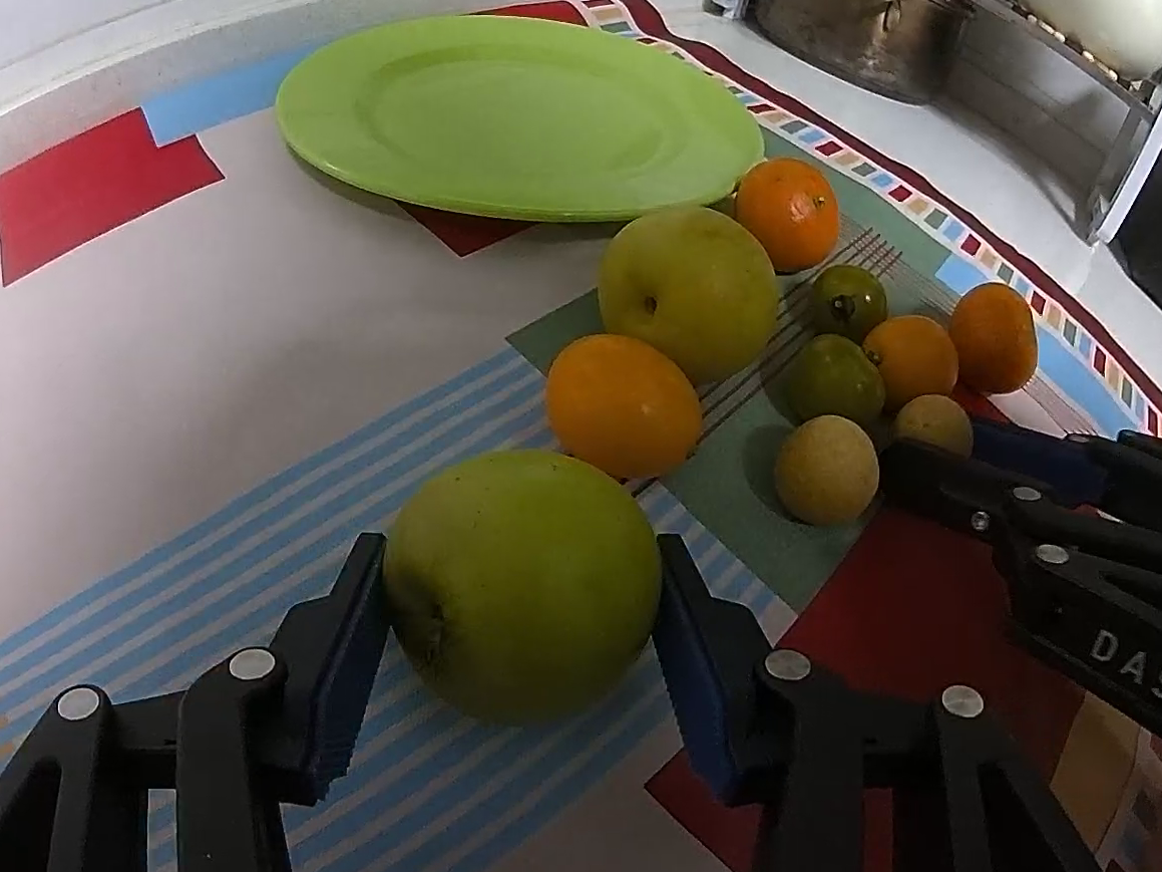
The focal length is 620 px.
> Distance, the green apple @ (522, 562) to the green plate @ (527, 118) in cm?
The segment joining the green apple @ (522, 562) and the green plate @ (527, 118) has a length of 23.0 centimetres.
> What's the actual width across the green apple @ (522, 562) in cm?
The green apple @ (522, 562) is roughly 4.6 centimetres across.
> Is it the green apple @ (522, 562) or the green plate that's farther from the camera?
Checking the green apple @ (522, 562) against the green plate, the farther from the camera turns out to be the green plate.
